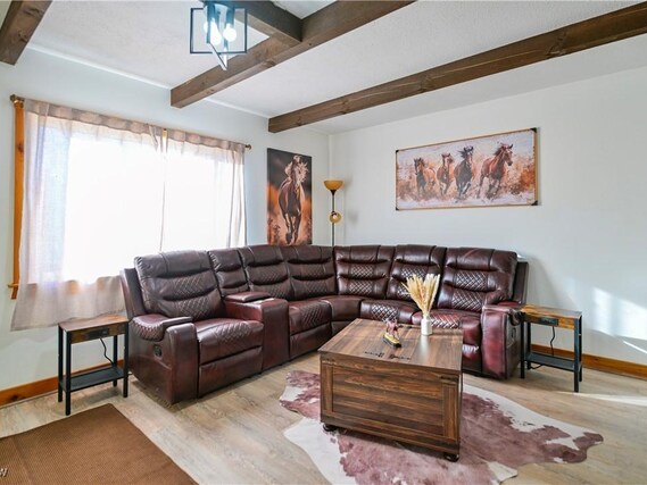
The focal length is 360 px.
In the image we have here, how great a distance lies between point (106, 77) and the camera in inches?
119

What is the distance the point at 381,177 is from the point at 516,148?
1.60m

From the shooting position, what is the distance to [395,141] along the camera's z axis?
472 cm

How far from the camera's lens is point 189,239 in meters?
3.59

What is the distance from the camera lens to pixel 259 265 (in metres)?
3.93

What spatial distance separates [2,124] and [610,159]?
16.2 ft

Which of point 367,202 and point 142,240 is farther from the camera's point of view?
point 367,202

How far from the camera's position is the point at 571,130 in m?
3.55

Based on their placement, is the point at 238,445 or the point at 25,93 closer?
the point at 238,445

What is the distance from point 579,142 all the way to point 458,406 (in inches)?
115

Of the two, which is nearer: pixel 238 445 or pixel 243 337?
pixel 238 445

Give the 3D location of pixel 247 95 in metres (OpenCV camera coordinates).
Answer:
(-0.80, -1.52, 3.72)

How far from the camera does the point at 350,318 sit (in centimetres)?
387

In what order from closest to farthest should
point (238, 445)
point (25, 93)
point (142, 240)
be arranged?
point (238, 445) → point (25, 93) → point (142, 240)

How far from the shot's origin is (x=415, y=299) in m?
2.63

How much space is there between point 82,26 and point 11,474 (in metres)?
2.72

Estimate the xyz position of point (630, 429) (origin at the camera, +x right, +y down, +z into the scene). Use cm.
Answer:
(192, 117, 235)

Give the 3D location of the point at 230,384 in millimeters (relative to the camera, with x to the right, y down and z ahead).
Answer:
(-759, 1150, 2891)

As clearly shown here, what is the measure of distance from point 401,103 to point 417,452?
337 centimetres

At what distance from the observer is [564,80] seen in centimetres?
345

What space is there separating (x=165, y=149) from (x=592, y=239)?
4.08 m

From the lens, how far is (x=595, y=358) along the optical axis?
3427mm

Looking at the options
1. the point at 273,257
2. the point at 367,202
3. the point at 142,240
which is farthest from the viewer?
the point at 367,202
